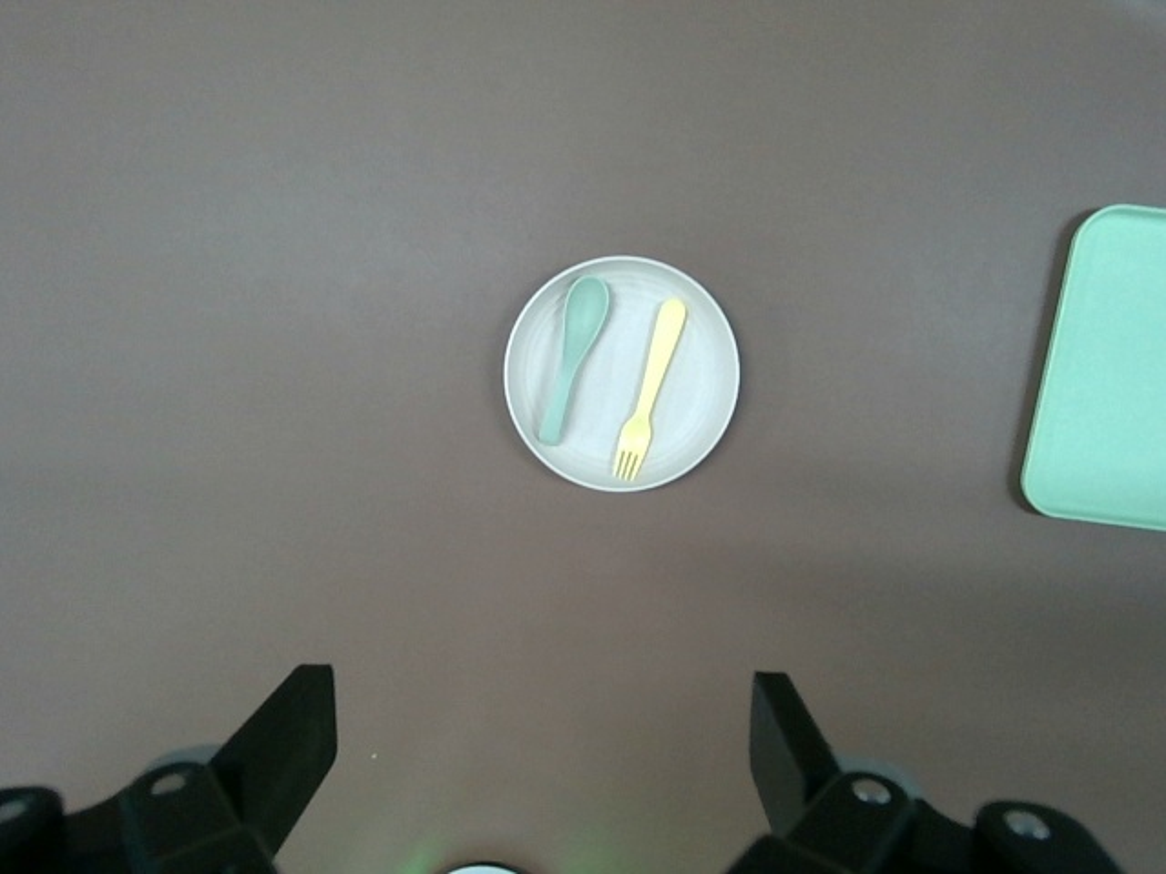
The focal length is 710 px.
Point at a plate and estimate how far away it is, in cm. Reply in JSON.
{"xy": [698, 392], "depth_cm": 61.7}
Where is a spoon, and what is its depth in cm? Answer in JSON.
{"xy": [589, 299], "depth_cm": 60.2}
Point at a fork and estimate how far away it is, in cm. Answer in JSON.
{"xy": [669, 319], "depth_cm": 60.4}
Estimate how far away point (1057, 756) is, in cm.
65.2
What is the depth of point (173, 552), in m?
0.658
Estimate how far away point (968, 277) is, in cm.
60.1
